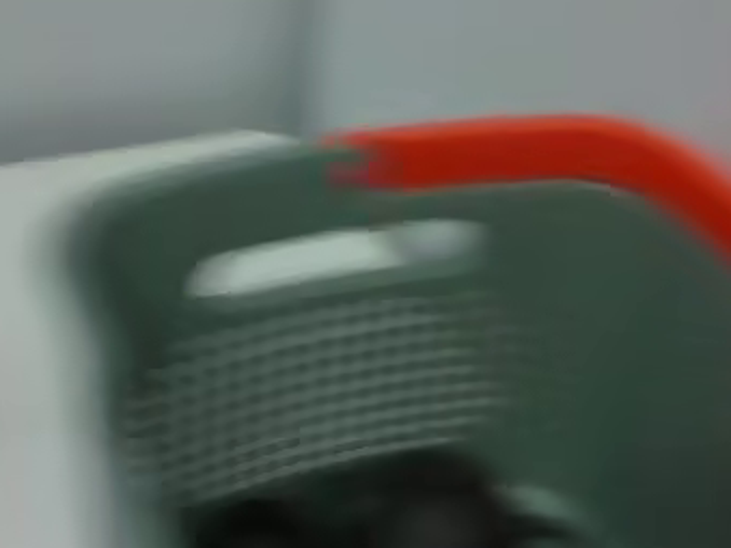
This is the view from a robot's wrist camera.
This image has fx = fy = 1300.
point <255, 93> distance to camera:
0.820 m
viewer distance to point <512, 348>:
0.551 m
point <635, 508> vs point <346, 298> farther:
point <635, 508>
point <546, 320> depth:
0.547 m
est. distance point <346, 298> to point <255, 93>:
0.347 m
